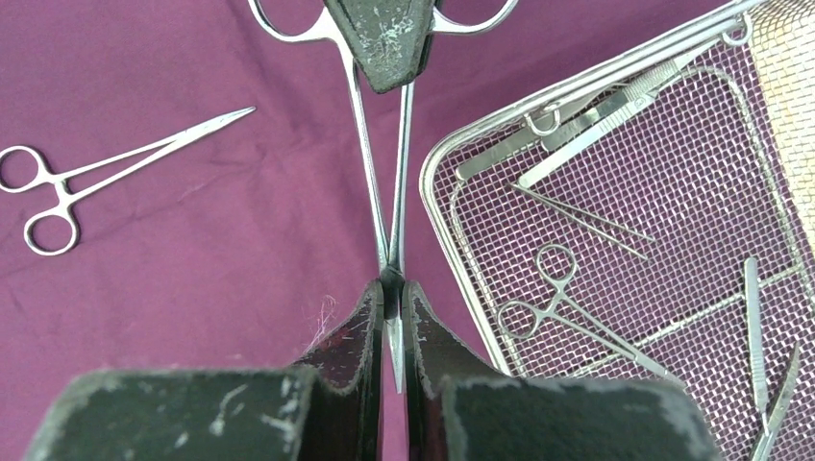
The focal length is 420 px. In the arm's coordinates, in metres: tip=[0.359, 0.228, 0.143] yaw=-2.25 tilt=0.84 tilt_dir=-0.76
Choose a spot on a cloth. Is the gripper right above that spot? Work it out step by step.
Cloth: at (225, 247)
Going straight down, the gripper lands at: (382, 258)
Error right in the picture: about -0.100 m
Error up in the picture: about 0.006 m
Picture right, in the arm's axes = (cos(yaw), sin(yaw)) = (cos(-2.25), sin(-2.25)) = (-0.628, -0.778)
Picture up, in the arm's axes = (-sin(yaw), cos(yaw)) = (0.778, -0.628)
Move = error right * picture right + error up * picture up = -0.100 * (-0.628, -0.778) + 0.006 * (0.778, -0.628) = (0.067, 0.074) m
Target = tip + move = (0.359, 0.228) + (0.067, 0.074) = (0.426, 0.302) m
Distance to move = sqrt(0.067^2 + 0.074^2) = 0.100 m
Lined up (within 0.02 m)? 0.100 >= 0.02, so no
